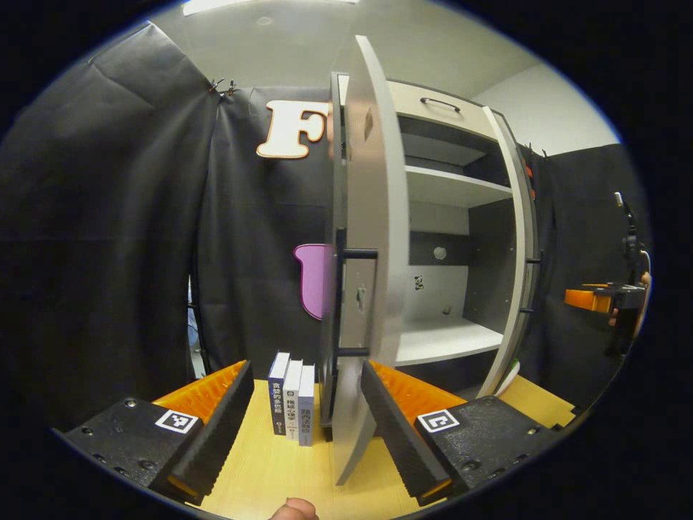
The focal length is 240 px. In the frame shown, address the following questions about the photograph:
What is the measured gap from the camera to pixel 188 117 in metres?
0.454

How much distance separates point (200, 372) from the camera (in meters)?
0.611

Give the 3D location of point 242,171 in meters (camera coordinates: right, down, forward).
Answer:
(-0.339, -0.344, 0.666)

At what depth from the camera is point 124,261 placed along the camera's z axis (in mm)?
320

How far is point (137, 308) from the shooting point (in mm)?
354

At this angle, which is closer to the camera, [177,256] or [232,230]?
[177,256]

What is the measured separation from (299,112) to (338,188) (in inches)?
22.51

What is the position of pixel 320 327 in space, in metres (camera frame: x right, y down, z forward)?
(-0.082, 0.261, 0.752)

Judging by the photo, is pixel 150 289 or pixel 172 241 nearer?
pixel 150 289

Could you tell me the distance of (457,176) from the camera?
1.517 ft

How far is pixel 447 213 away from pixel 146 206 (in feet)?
2.872

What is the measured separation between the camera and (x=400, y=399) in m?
0.094

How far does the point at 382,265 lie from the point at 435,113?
0.527m

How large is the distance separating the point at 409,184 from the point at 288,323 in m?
0.609

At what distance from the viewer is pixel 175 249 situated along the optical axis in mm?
499

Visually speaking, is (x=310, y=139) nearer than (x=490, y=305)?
No

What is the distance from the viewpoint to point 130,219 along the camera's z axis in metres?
0.329
